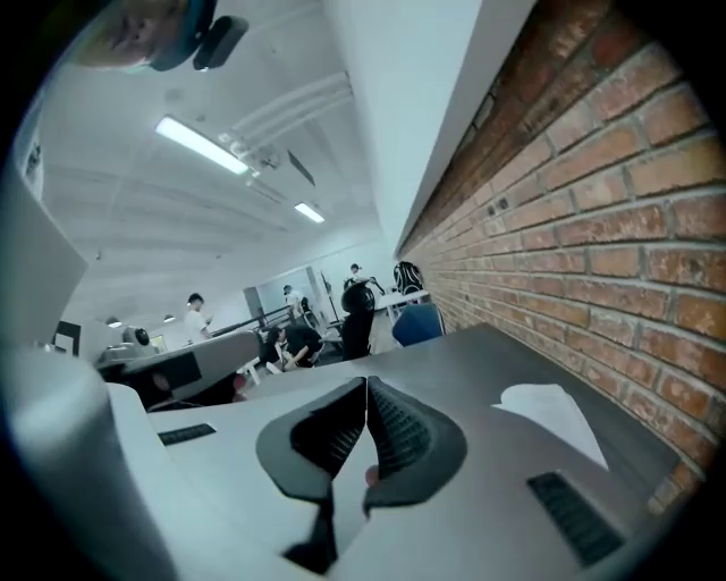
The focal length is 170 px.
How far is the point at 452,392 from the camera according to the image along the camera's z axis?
0.40m

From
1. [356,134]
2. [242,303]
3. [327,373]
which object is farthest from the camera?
[242,303]

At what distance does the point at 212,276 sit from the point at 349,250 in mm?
4390

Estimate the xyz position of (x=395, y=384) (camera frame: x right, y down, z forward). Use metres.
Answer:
(0.090, 0.298, 0.520)

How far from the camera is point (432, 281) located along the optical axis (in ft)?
5.24

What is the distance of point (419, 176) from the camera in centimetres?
63.1

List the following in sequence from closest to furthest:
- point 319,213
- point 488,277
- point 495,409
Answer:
1. point 495,409
2. point 488,277
3. point 319,213

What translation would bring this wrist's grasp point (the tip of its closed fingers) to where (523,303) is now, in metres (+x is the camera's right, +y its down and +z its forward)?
(0.493, -0.021, 0.320)

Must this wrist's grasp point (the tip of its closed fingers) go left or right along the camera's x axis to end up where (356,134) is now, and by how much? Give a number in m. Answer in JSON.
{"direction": "left", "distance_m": 0.155}

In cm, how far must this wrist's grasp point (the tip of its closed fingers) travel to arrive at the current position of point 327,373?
71.6

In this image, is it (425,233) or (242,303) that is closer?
(425,233)

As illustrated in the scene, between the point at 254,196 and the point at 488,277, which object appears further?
the point at 254,196

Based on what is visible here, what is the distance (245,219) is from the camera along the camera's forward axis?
3.46 m

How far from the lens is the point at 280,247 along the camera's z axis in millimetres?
4502

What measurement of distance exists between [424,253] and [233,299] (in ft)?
17.24

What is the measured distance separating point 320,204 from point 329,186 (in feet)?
2.43

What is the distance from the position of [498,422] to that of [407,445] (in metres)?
0.36

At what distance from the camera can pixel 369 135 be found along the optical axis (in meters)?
1.27

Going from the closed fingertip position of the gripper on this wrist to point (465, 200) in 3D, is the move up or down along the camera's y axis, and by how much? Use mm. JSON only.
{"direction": "up", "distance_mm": 427}

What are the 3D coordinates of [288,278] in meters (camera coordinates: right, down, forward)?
(-2.192, -0.411, 4.494)

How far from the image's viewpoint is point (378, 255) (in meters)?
4.47

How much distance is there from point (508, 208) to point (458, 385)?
522 millimetres

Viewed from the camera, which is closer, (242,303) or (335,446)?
(335,446)

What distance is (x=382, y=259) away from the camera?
176.00 inches

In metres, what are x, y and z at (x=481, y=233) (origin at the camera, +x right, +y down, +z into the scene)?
(0.433, -0.230, 0.564)

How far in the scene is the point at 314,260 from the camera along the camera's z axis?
14.760 feet

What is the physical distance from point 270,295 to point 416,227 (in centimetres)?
451.3
